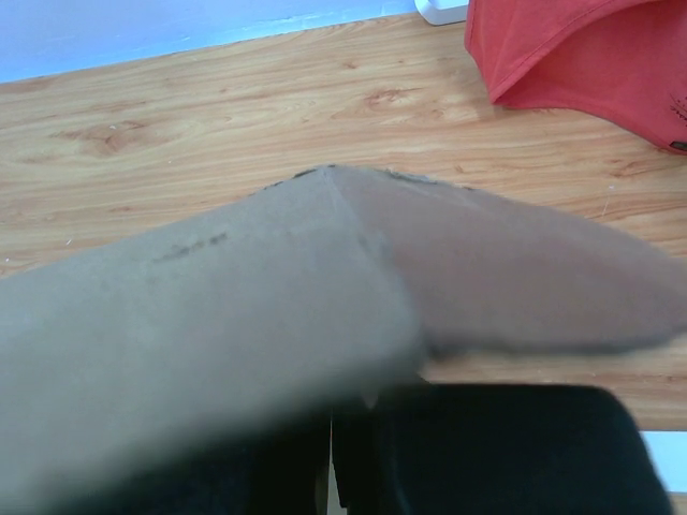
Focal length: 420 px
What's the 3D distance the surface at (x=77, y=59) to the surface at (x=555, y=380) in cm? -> 68.4
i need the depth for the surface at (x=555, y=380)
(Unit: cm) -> 26.6
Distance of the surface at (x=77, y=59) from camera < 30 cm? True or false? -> False.
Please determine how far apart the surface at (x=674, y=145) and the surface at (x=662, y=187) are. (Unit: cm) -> 3.7
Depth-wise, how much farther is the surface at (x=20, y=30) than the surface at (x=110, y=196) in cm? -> 11.5
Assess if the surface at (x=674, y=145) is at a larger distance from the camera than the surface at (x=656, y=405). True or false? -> True.
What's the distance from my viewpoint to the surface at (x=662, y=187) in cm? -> 32.4
